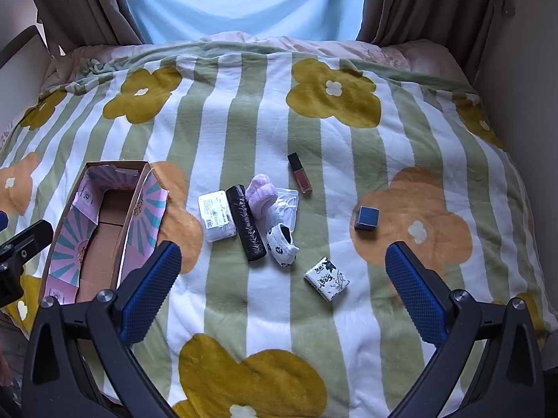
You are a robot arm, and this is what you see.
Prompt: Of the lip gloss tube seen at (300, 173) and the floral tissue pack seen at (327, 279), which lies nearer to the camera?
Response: the floral tissue pack

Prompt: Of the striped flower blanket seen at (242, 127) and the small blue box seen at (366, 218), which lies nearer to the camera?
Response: the small blue box

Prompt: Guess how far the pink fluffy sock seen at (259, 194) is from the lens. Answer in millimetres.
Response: 410mm

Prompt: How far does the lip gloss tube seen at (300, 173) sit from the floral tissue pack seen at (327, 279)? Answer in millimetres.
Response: 214mm

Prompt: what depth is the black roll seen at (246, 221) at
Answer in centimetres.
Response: 42.7cm

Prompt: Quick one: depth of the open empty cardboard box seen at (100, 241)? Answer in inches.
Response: 15.3in

